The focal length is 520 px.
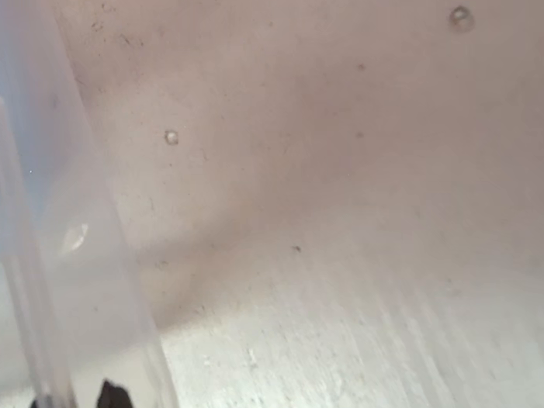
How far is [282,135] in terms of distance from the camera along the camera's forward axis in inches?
6.12

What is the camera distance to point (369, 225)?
15.7 centimetres

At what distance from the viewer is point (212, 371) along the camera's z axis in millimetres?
169

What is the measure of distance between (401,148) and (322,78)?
0.083 feet

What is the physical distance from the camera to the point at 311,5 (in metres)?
0.149

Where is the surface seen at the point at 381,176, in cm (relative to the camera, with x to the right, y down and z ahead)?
(2.6, -0.8, 15.5)

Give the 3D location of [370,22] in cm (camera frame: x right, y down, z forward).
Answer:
(2.4, -4.5, 14.9)

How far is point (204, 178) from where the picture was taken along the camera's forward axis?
15.9 cm

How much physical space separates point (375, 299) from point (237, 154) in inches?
1.94

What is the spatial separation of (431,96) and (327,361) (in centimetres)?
7.1

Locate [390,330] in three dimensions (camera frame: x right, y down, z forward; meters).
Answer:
(0.027, 0.029, 0.161)

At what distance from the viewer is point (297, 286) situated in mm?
162

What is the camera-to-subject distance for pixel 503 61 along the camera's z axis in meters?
0.148

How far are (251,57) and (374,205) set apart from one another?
0.048 metres

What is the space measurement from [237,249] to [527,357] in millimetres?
68

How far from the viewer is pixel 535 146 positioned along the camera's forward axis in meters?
0.151

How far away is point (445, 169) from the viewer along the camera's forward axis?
15.3cm

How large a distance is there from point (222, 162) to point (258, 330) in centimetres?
4.6
